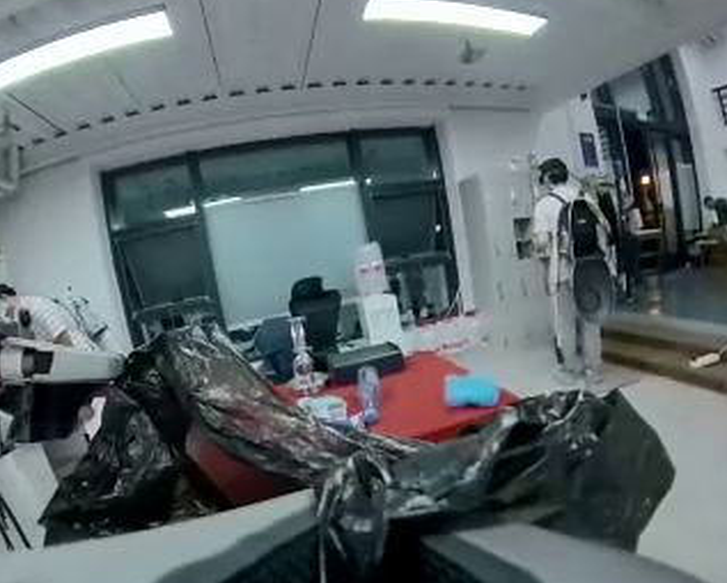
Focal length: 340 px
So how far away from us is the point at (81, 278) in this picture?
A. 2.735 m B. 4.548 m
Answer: A. 2.735 m
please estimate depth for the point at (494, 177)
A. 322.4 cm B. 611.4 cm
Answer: A. 322.4 cm
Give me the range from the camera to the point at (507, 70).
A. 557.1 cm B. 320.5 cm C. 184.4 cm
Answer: B. 320.5 cm
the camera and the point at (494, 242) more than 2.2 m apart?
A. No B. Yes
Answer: B. Yes
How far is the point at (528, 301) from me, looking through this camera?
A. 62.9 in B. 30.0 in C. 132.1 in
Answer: C. 132.1 in
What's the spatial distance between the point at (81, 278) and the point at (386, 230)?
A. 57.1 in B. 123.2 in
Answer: B. 123.2 in
